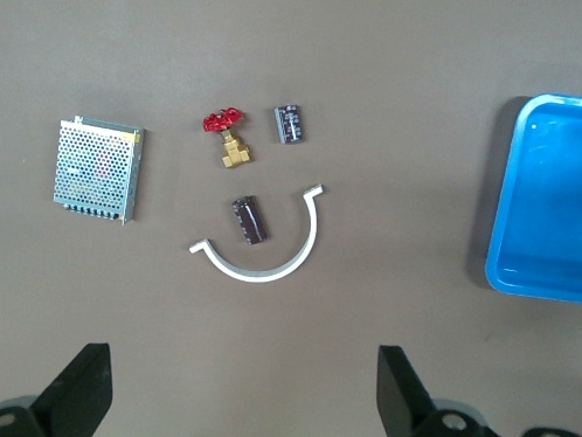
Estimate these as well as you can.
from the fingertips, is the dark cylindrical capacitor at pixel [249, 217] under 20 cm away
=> No
